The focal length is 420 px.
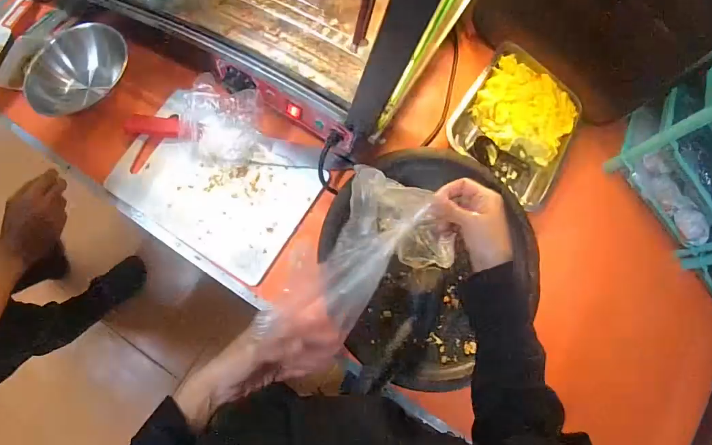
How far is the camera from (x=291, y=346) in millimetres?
420

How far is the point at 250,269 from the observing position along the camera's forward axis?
0.587 meters

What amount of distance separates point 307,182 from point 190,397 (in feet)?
1.197

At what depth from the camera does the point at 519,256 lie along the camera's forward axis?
24.56 inches

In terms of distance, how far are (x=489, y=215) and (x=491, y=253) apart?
3.7 centimetres

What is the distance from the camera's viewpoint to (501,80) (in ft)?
2.352

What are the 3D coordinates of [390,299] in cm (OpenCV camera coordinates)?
(5.2, 11.0, 59.9)

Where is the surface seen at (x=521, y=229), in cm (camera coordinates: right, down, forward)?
(26.4, 0.4, 63.2)

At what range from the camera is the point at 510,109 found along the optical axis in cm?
71.1

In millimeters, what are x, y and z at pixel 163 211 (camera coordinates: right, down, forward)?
(-285, -21, 581)

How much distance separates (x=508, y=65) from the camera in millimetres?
738

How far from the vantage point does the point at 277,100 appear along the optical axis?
591mm

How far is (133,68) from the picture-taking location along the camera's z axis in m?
0.630

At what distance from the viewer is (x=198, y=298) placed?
4.179 feet
